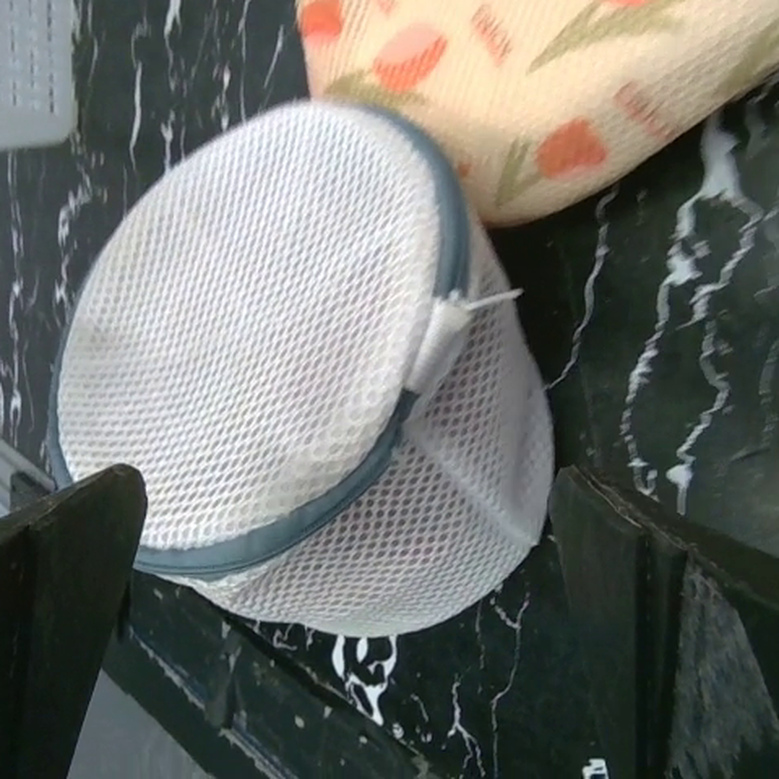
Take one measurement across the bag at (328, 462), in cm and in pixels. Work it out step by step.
Actual size ≈ 18.5 cm
Edges: (172, 169), (417, 629)
Apparent size = √((417 - 172)² + (629 - 169)²) = 521 px
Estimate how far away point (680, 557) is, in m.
0.091
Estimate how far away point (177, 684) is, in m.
0.481
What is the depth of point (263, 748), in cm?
42.3
